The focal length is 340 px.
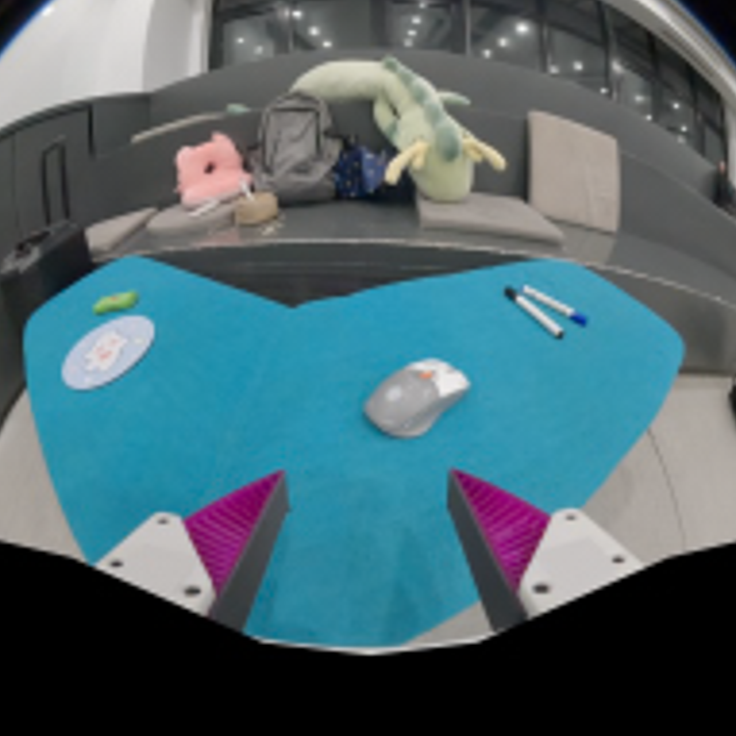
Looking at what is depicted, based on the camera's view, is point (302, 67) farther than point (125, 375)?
Yes

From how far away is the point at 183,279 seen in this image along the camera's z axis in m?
0.643

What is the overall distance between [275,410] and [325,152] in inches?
41.07

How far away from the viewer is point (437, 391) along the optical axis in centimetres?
35.1

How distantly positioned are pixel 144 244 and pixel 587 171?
1720 mm

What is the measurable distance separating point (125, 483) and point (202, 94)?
85.08 inches

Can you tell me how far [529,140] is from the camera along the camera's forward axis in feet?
3.271

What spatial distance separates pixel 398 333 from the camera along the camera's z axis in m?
0.486

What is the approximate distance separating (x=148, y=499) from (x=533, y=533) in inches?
13.01

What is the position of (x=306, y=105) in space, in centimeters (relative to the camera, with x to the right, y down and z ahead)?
(-22.7, -93.9, 92.6)

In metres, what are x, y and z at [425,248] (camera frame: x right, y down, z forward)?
(0.144, -0.297, 0.797)

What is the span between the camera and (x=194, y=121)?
103.4 centimetres

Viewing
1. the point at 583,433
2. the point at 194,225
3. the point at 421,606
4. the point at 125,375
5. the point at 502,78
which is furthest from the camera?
the point at 502,78

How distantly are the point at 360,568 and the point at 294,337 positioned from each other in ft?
1.079

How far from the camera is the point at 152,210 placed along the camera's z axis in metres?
1.155

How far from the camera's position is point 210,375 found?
40.7 centimetres

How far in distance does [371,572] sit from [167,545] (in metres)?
0.199

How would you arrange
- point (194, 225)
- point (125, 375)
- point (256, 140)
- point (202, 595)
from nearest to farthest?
point (202, 595), point (125, 375), point (194, 225), point (256, 140)

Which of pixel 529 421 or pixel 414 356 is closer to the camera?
pixel 529 421

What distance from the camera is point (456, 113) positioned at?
38.68 inches

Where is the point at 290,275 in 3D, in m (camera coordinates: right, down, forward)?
(-0.207, -0.246, 0.864)

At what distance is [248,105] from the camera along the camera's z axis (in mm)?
1386

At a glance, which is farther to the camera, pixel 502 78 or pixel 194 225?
pixel 502 78
